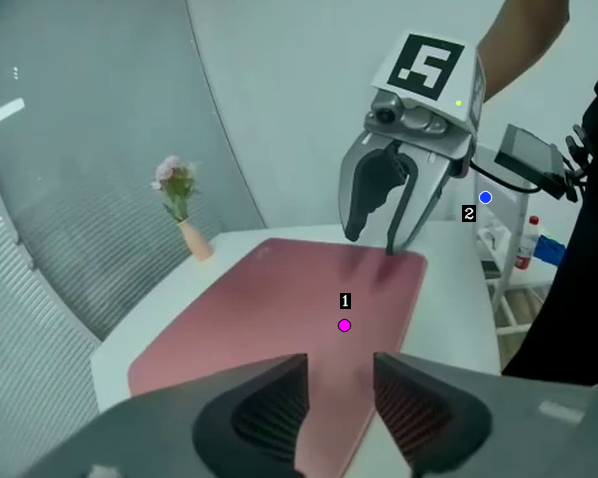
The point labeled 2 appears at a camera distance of 57.5 centimetres.
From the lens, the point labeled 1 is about 23.2 centimetres away.
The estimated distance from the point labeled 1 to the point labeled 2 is 82.9 centimetres.
